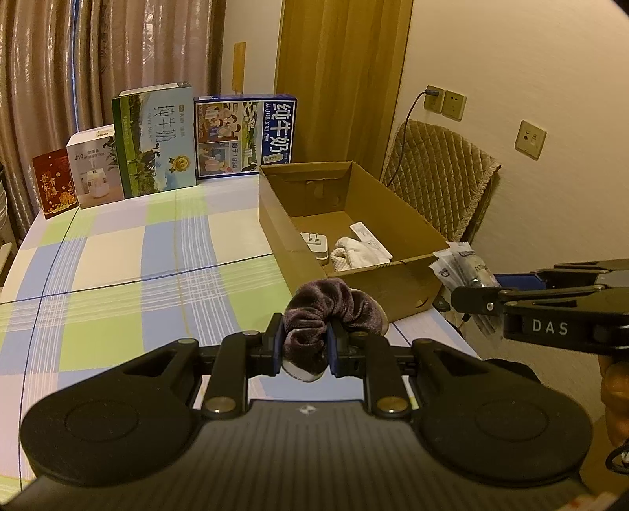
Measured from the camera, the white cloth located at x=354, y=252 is 15.8 inches away.
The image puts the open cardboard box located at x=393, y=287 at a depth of 14.8 inches.
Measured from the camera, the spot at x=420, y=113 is 36.7 inches away.
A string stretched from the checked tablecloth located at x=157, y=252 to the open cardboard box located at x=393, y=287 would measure 16.9 inches.
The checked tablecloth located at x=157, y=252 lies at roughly 20.3 inches from the camera.
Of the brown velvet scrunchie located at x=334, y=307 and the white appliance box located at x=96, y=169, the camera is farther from the white appliance box.
